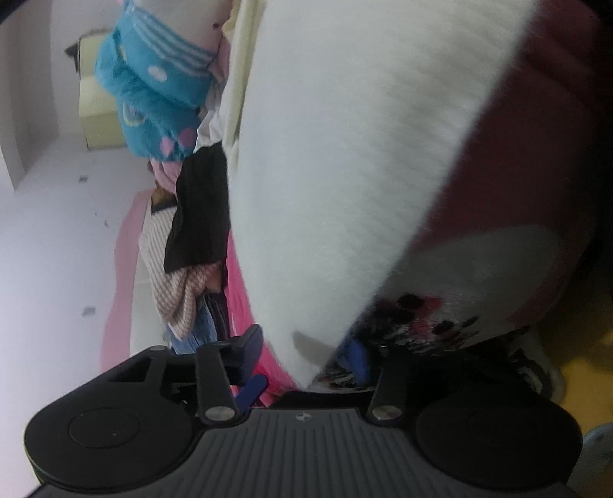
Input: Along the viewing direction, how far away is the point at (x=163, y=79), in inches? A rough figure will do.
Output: 21 in.
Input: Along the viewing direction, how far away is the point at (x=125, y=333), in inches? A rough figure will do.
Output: 44 in.
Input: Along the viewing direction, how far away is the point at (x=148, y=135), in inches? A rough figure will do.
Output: 28 in.
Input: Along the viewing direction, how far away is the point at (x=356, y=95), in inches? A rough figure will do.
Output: 3 in.
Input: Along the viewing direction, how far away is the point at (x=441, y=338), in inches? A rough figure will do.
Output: 5 in.
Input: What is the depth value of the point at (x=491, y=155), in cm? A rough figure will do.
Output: 6 cm.
